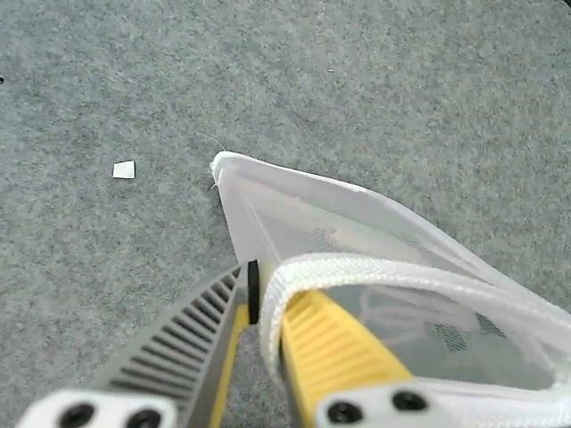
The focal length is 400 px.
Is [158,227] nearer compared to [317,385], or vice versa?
[317,385]

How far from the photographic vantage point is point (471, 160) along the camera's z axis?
0.350 m

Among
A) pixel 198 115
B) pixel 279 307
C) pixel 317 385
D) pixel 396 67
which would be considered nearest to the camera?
pixel 317 385

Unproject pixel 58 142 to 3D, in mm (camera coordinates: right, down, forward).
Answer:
(-152, -47, 286)

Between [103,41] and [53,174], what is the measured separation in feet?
0.353

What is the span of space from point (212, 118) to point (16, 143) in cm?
13.6

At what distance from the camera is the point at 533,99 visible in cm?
37.7

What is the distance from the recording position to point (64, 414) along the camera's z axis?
0.068 metres

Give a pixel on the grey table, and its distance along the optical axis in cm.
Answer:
[135, 80], 30.5 cm

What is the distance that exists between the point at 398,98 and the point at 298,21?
4.19 inches

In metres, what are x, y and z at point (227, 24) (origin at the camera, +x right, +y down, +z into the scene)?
(-0.038, -0.149, 0.329)

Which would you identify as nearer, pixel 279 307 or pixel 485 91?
pixel 279 307

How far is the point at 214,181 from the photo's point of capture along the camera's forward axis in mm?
303

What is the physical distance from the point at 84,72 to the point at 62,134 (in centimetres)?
5.0

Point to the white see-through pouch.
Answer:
[357, 223]

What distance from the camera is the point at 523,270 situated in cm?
34.1

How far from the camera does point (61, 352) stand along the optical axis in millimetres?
263

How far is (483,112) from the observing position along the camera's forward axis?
0.362 meters

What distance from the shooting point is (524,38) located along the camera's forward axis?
38.8 centimetres
